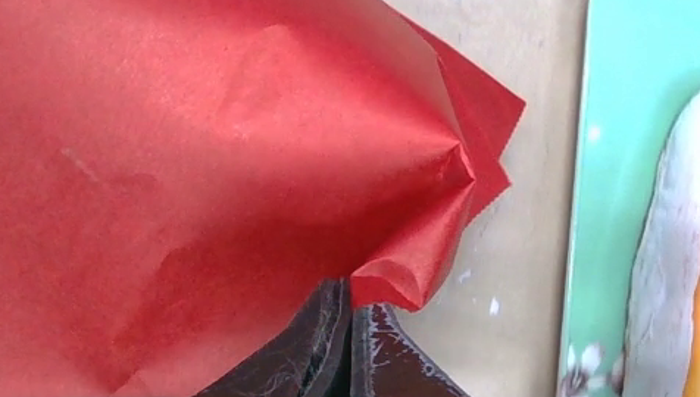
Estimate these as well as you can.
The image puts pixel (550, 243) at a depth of 32 centimeters.
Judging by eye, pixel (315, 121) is 20 centimeters from the camera.
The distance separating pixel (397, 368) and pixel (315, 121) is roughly 12 centimeters.
